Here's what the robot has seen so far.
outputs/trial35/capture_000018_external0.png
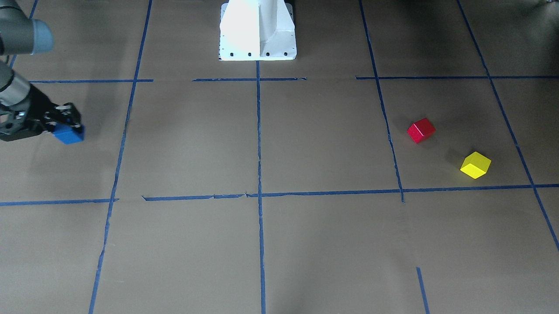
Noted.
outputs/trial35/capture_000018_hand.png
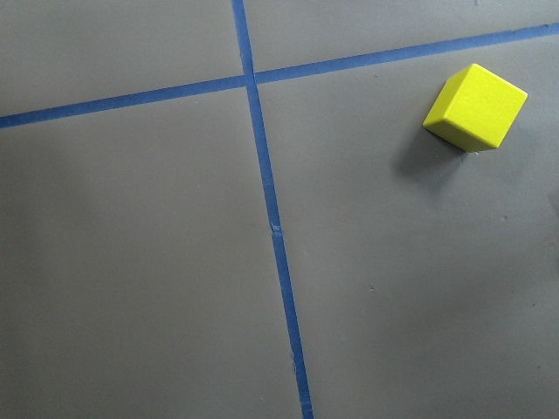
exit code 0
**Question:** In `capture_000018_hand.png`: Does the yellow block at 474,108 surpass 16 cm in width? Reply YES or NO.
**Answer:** NO

